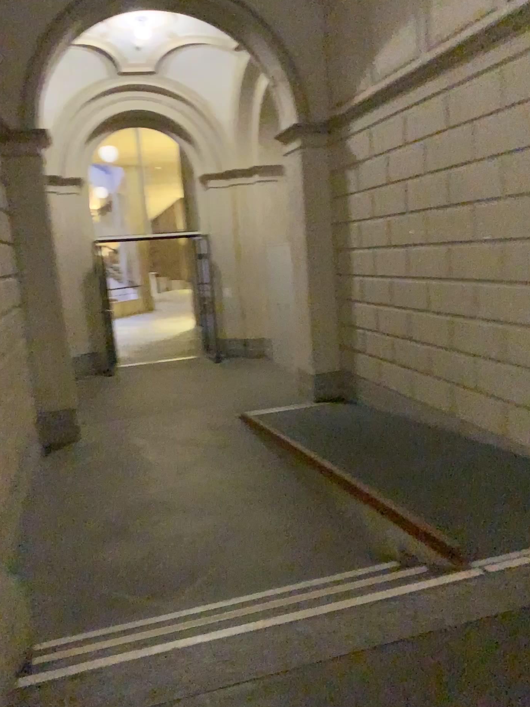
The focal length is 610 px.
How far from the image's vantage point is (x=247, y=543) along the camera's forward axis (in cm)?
386

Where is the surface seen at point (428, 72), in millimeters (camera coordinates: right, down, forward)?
(1278, -2190, 4719)

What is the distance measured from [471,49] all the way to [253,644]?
401 centimetres

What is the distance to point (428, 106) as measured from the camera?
4767 mm

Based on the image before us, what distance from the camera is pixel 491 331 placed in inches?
174

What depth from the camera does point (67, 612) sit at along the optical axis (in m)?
3.23

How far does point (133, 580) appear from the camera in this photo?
349cm

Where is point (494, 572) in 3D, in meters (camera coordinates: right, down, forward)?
(0.97, 0.92, 2.58)

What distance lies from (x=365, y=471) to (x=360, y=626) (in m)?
1.88

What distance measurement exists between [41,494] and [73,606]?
1.74m

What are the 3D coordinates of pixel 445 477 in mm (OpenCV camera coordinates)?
(1141, 781, 3856)

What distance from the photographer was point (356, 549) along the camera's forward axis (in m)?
3.63

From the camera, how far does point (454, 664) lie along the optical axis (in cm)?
206

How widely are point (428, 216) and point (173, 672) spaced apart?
156 inches

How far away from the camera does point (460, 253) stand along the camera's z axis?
4.64 meters

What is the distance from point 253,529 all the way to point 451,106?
11.0 ft

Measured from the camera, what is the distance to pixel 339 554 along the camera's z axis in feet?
11.7

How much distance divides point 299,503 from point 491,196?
2.54 meters
